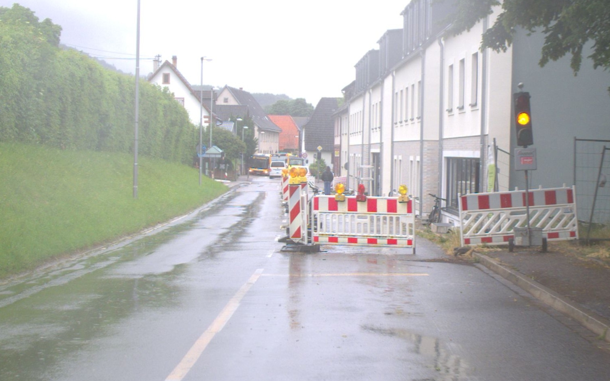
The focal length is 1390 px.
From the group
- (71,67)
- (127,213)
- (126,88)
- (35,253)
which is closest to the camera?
(35,253)

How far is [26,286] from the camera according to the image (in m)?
21.3

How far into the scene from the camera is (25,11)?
4335 centimetres

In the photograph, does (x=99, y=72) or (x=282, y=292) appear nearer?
(x=282, y=292)

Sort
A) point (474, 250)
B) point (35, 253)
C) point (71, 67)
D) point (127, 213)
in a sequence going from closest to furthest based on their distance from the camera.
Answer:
point (35, 253) < point (474, 250) < point (127, 213) < point (71, 67)

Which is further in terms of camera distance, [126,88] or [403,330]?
[126,88]

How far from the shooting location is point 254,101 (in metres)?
26.4

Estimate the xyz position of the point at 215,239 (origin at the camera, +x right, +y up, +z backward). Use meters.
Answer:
(-1.74, -0.95, -26.77)

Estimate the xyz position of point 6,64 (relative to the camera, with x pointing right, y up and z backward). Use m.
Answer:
(-7.73, 3.25, -35.97)

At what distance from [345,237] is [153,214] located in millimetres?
13386

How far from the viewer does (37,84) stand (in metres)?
41.6

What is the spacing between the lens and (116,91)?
57893 mm

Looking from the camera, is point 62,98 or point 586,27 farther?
point 62,98

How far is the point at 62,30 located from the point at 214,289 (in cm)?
1960

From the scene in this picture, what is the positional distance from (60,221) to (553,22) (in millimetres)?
10300

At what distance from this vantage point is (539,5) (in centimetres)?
2332

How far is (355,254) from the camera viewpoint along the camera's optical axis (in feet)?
81.2

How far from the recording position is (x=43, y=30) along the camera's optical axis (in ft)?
137

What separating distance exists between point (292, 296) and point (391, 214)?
251 centimetres

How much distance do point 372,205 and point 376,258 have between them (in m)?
1.01

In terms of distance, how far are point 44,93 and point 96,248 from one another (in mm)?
16980

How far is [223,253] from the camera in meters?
26.8

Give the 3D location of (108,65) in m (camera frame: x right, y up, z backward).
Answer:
(-7.73, 4.90, -54.68)
